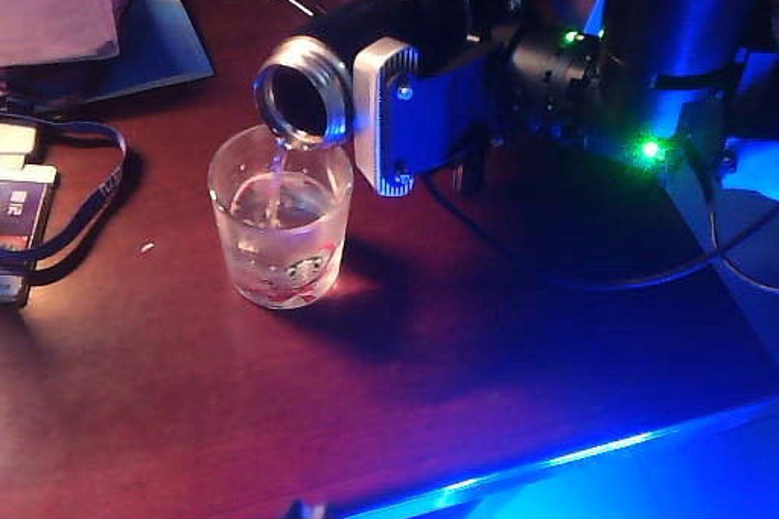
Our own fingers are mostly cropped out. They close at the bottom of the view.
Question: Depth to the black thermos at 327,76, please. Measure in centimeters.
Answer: 31.7 cm

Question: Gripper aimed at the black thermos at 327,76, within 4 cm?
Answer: yes

